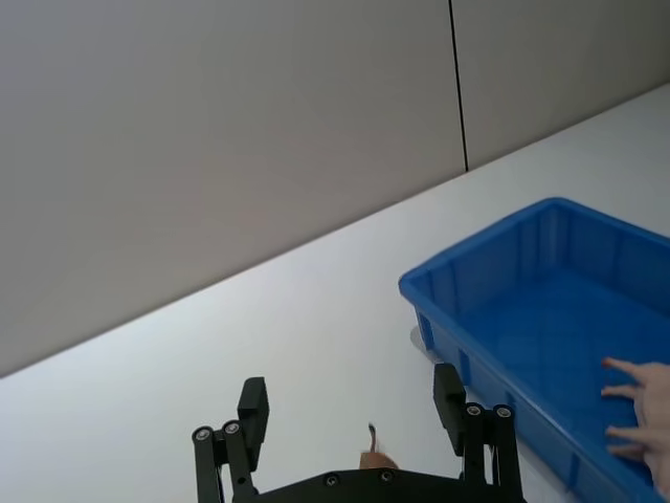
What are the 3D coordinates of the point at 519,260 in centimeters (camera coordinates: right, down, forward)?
(16.8, 1.4, 37.8)

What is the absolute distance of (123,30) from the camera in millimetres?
389

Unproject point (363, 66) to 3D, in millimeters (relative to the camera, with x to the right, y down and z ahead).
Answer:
(32, -214, 492)

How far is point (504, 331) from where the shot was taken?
348 millimetres

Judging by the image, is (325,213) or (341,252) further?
(325,213)

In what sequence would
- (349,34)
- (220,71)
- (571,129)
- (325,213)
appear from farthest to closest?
1. (571,129)
2. (325,213)
3. (349,34)
4. (220,71)

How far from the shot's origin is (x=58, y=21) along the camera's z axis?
0.36 m

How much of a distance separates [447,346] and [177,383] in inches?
10.04

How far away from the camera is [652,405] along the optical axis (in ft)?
0.81

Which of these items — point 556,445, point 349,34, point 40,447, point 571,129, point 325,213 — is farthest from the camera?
point 571,129

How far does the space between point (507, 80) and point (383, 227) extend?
0.28 meters

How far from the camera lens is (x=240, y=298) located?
480 mm

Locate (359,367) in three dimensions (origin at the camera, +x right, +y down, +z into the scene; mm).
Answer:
(20, 107, 363)

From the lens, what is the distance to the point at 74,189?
1.382 feet

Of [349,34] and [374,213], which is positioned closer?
[349,34]

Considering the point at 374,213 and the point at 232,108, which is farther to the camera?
the point at 374,213

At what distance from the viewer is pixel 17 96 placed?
373mm

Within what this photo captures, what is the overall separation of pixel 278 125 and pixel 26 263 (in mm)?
309

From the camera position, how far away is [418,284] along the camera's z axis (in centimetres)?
33.2

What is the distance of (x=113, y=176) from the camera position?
17.00 inches

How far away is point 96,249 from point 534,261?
458 mm

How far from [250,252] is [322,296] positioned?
13.4cm

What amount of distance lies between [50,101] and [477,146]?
20.71 inches
